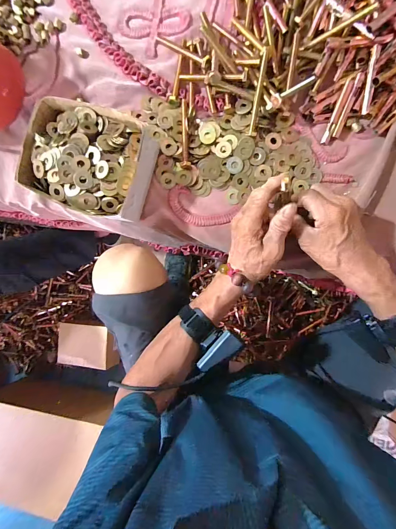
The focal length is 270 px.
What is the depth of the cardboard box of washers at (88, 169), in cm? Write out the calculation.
Edge pixels: (24, 139), (152, 176)
Physical size ≈ 20.3 cm
Size in the image = √((152 - 24)² + (176 - 139)²) = 133 px
Depth = focal length · physical size / size in the image = 270 · 20.3 / 133 = 41.2 cm
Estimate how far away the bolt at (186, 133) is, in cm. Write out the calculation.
Edge pixels: (185, 99), (186, 168)
Physical size ≈ 10.5 cm
Size in the image = √((186 - 185)² + (168 - 99)²) = 69 px
Depth = focal length · physical size / size in the image = 270 · 10.5 / 69 = 41.1 cm
